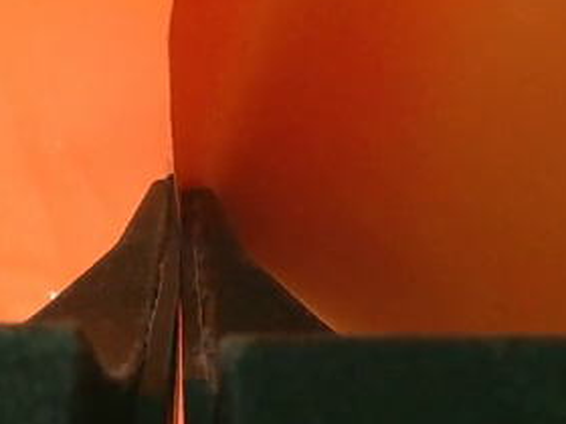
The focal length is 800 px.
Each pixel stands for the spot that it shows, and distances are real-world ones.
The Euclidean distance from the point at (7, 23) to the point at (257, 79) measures sixty millimetres.
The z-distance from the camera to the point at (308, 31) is one hundred thirty-one millimetres.
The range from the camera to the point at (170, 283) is ninety-nine millimetres.
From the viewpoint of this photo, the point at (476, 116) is one hundred twenty-four millimetres away.
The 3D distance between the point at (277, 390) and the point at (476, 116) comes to ninety-seven millimetres.
